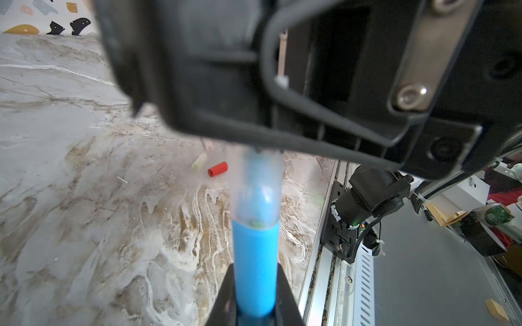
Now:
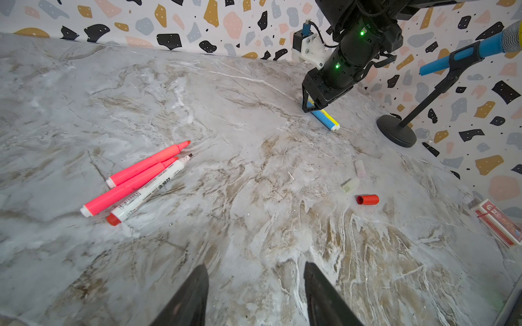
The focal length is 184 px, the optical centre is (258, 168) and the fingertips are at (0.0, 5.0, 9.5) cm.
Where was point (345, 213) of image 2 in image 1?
[198, 192]
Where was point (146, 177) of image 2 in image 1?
out of view
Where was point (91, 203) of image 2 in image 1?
out of view
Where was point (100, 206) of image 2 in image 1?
out of view
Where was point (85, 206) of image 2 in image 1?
out of view
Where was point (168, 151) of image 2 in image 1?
out of view
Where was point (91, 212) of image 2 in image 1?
out of view
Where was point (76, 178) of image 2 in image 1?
out of view
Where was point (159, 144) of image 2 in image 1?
out of view
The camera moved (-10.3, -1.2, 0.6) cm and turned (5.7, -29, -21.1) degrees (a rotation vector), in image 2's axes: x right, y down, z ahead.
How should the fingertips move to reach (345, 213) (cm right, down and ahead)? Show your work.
Match in image 1: (198, 192)
Lens distortion: small
With the camera's turn undone = (198, 192) rotated by (-5.7, 29, 21.1) degrees = (283, 204)
Disparity in x = 283 - 345 = -62 px
Pixels from centre = 283 - 258 = 25 px
Depth = (focal length × move right - pixels from centre × move ahead) / disparity = (184 × (-10.3) - 25 × 0.6) / (-62) = (-1895.2 - 15) / (-62) = -1910.2 / (-62) = 30.8 cm
Right of the camera ≈ 14.6 cm
Down from the camera ≈ 7.0 cm
Offset = (right, down, depth) - fingertips = (14.6, 7.0, 30.8) - (0.0, 5.0, 9.5) = (14.6, 2.0, 21.3) cm
Is that point where the fingertips would close? no
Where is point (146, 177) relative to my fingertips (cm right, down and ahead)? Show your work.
Match in image 1: out of view, so can't triangulate
Depth ≈ 24.2 cm
Right of the camera ≈ -14.8 cm
Down from the camera ≈ 1.0 cm
Offset = (right, down, depth) - fingertips = (-14.8, 1.0, 24.2) - (0.0, 5.0, 9.5) = (-14.8, -4.0, 14.7) cm
Is that point where the fingertips would close? no
